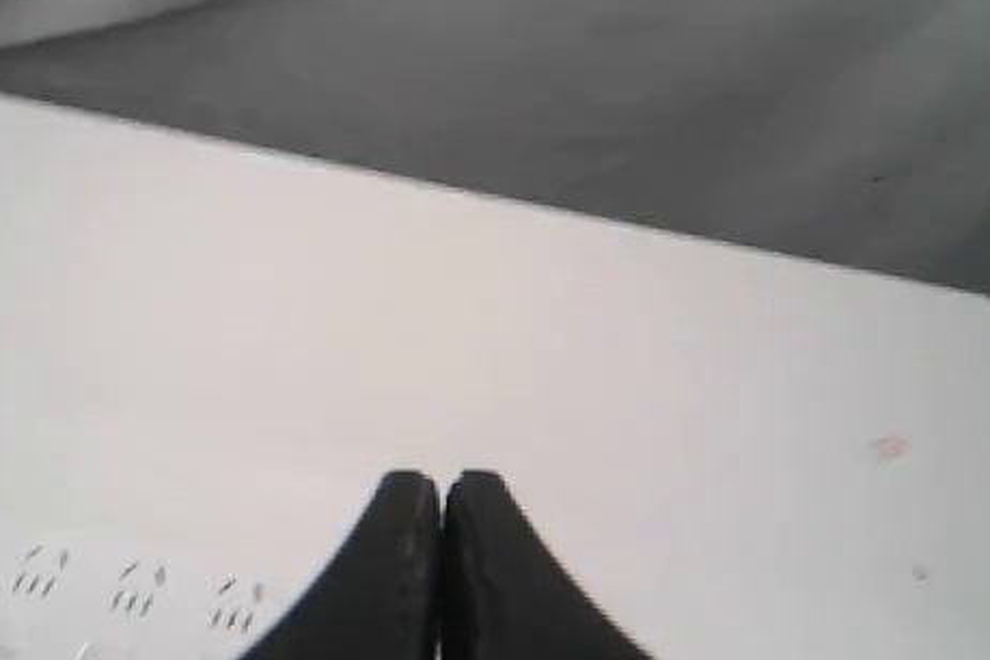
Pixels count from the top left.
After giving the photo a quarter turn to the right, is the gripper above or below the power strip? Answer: below
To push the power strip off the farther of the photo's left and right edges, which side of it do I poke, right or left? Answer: left
